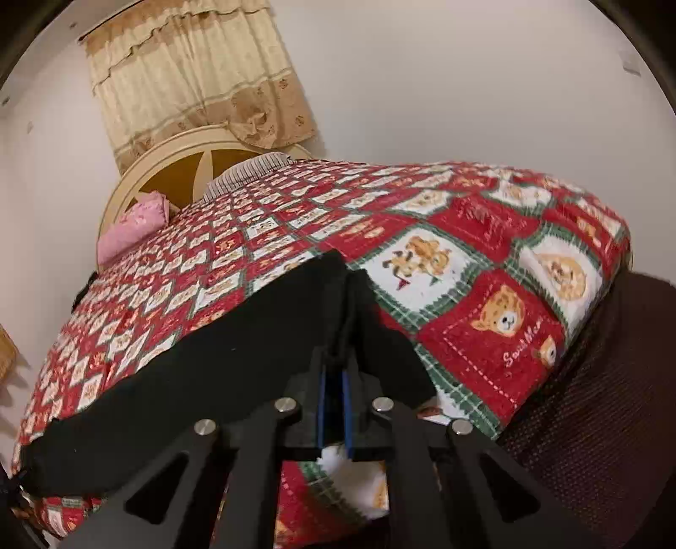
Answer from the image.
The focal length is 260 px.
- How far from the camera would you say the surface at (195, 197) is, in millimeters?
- Looks like 1540 mm.
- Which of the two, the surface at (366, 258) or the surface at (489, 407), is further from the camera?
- That's the surface at (366, 258).
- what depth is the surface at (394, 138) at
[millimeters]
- Estimated at 1358 mm.
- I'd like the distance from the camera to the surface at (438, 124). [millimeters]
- It's about 1071 mm away.
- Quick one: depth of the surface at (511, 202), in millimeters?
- Around 200 mm.
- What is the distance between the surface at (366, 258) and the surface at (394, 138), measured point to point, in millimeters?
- They're about 1498 mm apart.
